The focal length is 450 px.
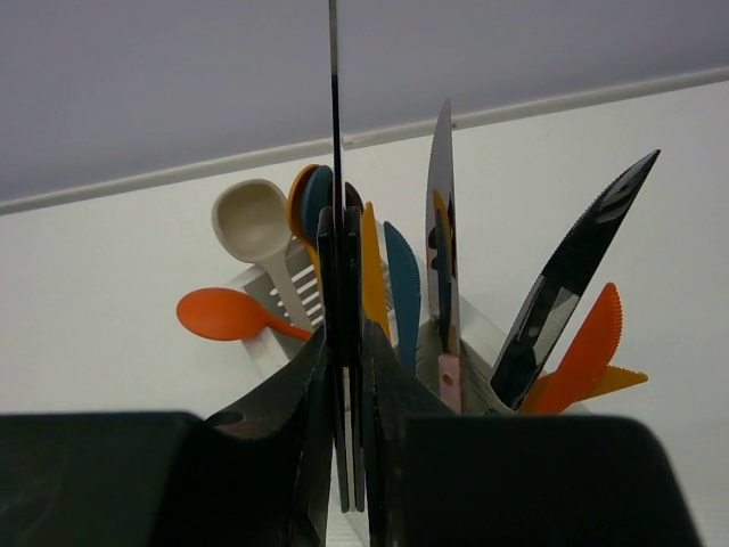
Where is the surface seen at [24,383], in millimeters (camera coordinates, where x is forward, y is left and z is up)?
(430, 331, -103)

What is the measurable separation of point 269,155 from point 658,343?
470mm

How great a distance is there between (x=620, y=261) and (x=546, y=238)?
2.45 inches

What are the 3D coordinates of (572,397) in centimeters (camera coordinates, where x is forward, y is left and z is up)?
(17.1, -7.9, -4.6)

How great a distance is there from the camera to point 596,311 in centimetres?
15.7

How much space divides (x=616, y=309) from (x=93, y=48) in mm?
554

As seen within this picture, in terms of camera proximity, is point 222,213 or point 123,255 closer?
point 222,213

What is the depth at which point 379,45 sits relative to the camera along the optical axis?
47.8 centimetres

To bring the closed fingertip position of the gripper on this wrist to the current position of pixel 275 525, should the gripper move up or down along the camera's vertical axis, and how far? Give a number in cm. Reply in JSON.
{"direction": "down", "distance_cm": 1.7}

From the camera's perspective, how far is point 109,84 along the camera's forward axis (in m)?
0.509

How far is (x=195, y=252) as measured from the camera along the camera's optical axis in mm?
489

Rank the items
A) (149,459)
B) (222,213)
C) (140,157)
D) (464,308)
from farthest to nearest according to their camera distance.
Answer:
1. (140,157)
2. (222,213)
3. (464,308)
4. (149,459)

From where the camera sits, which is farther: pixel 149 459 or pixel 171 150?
pixel 171 150

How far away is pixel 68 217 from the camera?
582 mm

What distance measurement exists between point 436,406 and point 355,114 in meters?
0.517

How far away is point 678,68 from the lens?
50.4 cm

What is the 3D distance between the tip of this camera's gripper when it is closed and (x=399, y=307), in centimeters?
6.5

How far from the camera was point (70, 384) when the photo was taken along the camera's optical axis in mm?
418

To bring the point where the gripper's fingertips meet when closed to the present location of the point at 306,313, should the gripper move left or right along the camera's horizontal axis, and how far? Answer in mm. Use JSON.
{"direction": "left", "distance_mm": 32}

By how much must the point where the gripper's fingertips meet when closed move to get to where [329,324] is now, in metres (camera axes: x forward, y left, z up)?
(-0.030, 0.005, 0.007)

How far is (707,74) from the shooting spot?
486 millimetres

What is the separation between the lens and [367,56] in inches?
19.18

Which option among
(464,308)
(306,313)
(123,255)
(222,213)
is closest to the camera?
(464,308)

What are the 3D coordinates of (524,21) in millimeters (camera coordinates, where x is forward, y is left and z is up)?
(458, -162, 263)

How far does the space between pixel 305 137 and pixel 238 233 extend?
0.352 m

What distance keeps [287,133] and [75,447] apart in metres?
0.579

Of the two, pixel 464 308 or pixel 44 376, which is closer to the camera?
pixel 464 308
